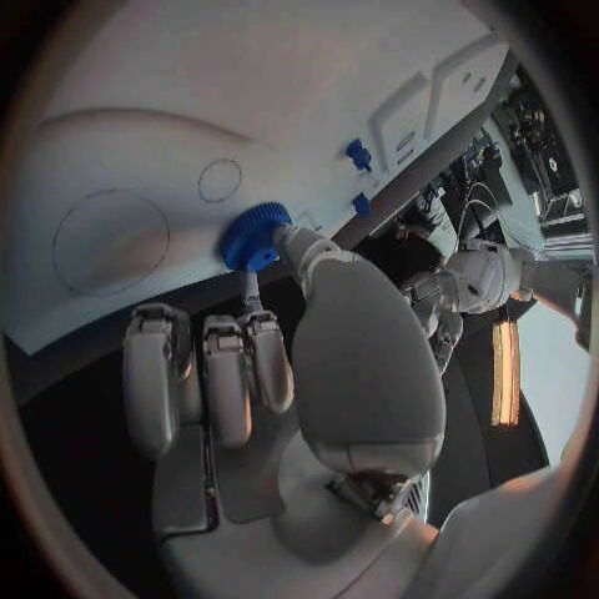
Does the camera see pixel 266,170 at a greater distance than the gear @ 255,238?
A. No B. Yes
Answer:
A.
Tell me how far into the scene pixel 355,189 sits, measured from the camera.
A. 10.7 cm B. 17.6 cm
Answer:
B.
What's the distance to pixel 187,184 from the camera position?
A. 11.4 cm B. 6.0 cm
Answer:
B.
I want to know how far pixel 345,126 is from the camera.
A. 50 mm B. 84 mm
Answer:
B.
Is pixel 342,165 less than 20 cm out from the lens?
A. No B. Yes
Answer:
B.
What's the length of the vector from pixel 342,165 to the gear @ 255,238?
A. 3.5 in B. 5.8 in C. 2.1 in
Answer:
A.
